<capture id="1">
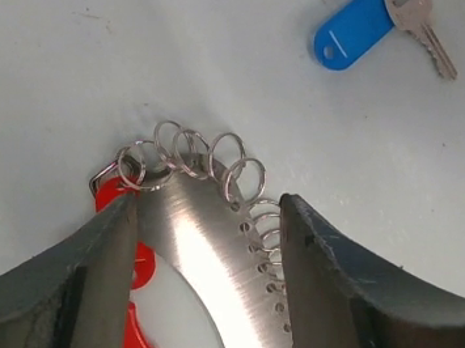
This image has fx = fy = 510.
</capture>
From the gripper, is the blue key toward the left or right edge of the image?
right
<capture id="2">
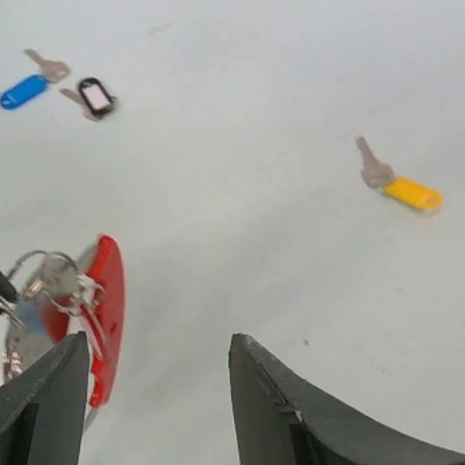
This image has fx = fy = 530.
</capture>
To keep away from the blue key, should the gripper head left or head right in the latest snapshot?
right
